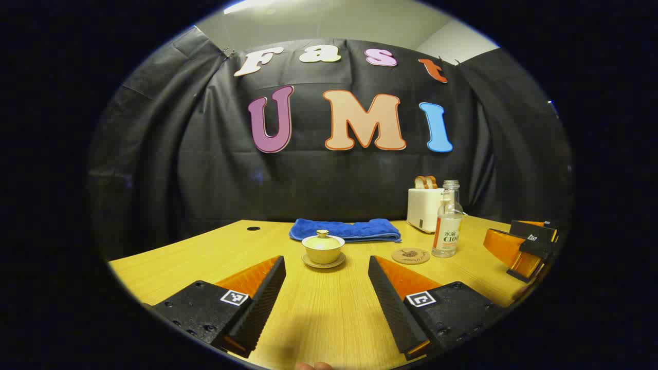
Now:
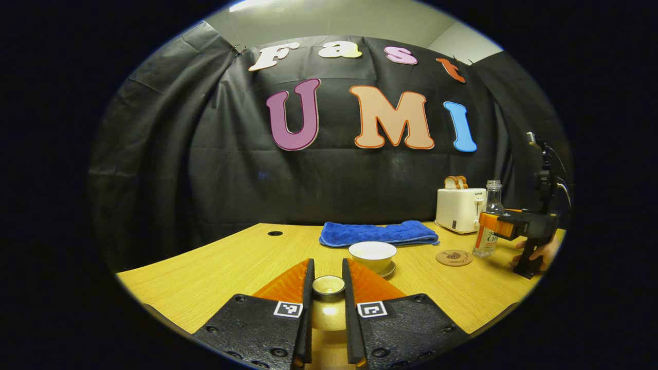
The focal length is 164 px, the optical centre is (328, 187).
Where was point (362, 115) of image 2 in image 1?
[333, 118]
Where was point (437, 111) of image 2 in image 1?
[412, 112]
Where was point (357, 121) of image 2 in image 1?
[328, 124]
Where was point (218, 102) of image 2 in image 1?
[205, 106]
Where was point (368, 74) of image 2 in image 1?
[344, 78]
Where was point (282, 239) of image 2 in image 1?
[259, 233]
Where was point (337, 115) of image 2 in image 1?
[312, 118]
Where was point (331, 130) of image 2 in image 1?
[304, 133]
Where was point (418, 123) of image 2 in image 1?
[389, 124]
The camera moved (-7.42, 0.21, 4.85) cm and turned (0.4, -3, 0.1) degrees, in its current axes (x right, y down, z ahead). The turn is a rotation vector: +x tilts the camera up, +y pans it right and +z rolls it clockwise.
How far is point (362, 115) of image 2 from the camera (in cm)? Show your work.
Same point in image 1: (333, 118)
Lens distortion: too large to triangulate
Estimated depth ≈ 56.7 cm
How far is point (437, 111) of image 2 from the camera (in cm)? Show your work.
Same point in image 1: (412, 112)
Lens distortion: too large to triangulate
Estimated depth ≈ 54.2 cm
